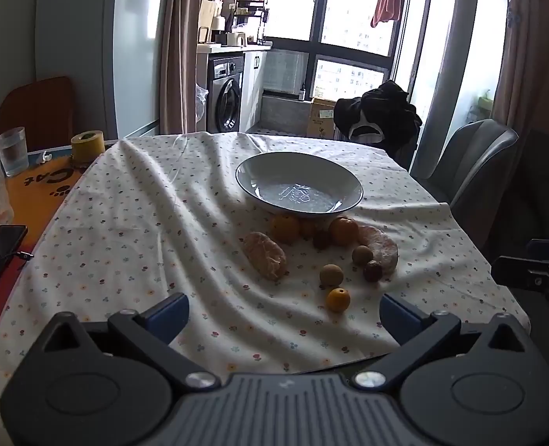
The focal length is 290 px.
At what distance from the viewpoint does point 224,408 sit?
50 mm

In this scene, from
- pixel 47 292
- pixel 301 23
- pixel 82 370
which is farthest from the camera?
pixel 301 23

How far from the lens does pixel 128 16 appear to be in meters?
0.794

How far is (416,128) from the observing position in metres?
1.266

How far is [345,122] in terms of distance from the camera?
136.9 cm

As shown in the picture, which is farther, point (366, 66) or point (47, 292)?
point (366, 66)

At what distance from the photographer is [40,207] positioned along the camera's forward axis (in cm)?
38.6

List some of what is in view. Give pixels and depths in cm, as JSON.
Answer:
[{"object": "flower-dotted cloth", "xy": [140, 215], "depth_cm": 39.5}]

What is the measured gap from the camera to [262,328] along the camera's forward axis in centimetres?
27.1

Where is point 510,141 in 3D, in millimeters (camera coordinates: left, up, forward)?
(-907, 317, 811)

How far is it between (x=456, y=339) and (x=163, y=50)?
1.431 m

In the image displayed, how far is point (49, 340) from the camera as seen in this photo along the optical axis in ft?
0.205

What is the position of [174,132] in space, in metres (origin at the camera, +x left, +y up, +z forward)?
(0.503, 0.451, 1.353)

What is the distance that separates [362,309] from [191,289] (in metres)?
0.191

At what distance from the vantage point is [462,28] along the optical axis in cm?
93.6

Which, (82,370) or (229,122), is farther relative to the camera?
(229,122)

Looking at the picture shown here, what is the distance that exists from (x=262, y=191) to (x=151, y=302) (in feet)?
0.858

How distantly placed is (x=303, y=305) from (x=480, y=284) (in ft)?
0.917
